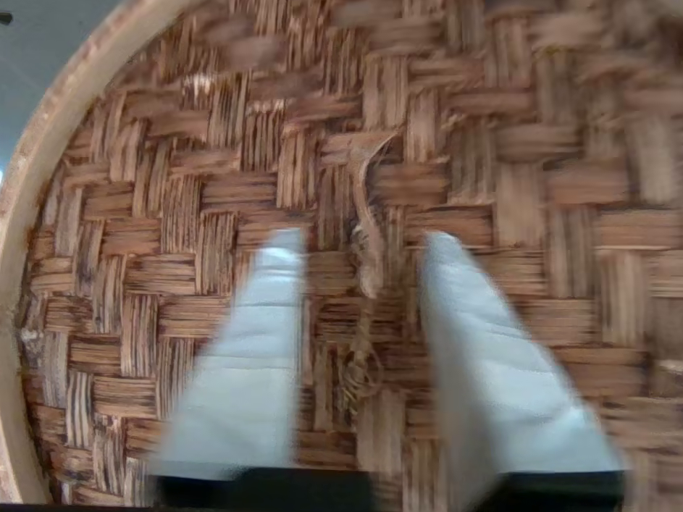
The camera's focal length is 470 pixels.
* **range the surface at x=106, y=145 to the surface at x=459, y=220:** 5.0 inches.
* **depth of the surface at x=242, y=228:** 6.3 inches.
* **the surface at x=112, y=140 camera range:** 6.6 inches.
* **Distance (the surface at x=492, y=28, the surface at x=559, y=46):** 0.8 inches.
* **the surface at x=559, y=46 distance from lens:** 5.8 inches.
